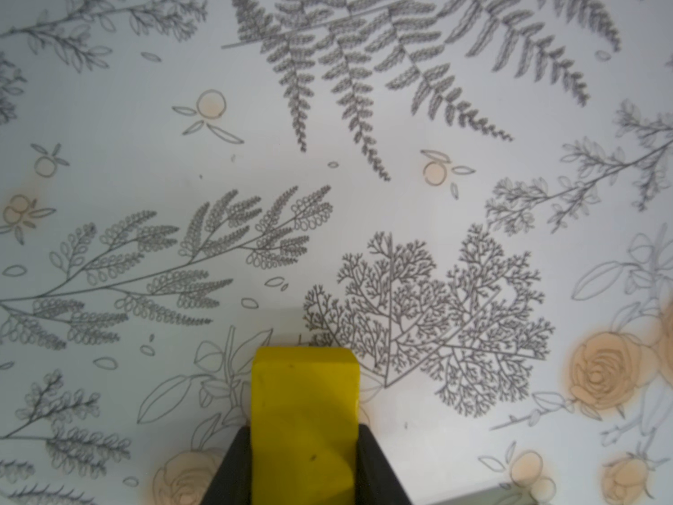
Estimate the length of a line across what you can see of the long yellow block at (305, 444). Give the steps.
Physical span ≈ 2.7 cm
Opposite edges: (251, 443), (355, 445)
Span in the image = √((355 − 251)² + (445 − 443)²) = 104 px
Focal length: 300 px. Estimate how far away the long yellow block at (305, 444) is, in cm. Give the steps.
Depth = focal length × physical span ÷ span in the image = 300 × 2.7 ÷ 104 = 7.8 cm
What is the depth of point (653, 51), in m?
0.10
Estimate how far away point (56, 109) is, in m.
0.09
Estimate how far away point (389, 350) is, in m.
0.10
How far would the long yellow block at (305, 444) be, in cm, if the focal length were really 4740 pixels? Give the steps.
Depth = focal length × physical span ÷ span in the image = 4740 × 2.7 ÷ 104 = 123.1 cm
